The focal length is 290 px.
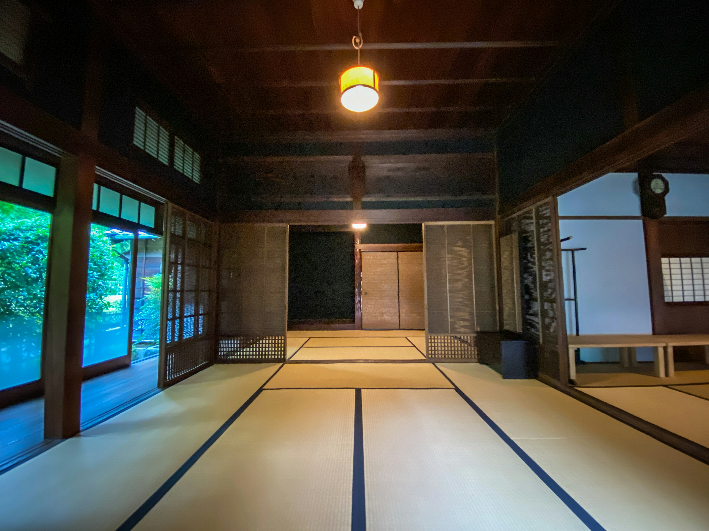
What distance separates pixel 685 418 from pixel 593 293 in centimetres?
208

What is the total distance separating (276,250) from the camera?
13.6 feet

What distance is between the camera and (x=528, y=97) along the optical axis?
3.31 meters

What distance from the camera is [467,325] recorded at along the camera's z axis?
159 inches

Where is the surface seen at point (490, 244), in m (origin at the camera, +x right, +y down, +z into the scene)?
(1.97, -0.31, 4.12)

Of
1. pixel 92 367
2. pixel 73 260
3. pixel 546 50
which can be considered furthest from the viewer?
pixel 92 367

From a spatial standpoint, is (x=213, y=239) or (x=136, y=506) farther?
(x=213, y=239)

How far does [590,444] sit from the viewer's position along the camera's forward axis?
1.82 metres

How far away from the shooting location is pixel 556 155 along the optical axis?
9.29 ft

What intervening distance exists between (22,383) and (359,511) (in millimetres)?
3312

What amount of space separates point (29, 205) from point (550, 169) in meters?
4.56

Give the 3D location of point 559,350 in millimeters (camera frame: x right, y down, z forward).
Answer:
(2069, 865, 2881)

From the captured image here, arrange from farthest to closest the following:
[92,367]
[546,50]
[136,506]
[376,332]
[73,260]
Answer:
[376,332], [92,367], [546,50], [73,260], [136,506]

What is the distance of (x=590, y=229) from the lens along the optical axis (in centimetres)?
401

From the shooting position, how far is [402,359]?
13.5 ft

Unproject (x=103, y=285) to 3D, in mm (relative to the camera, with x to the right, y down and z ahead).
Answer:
(-3416, 278, 3887)

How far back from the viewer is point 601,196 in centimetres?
408

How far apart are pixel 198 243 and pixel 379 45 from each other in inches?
118

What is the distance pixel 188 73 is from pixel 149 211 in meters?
1.79

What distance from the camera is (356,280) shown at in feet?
24.4

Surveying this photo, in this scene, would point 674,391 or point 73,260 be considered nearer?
point 73,260

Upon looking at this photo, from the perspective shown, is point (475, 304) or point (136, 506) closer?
point (136, 506)

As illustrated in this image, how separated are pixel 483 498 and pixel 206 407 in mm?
2189
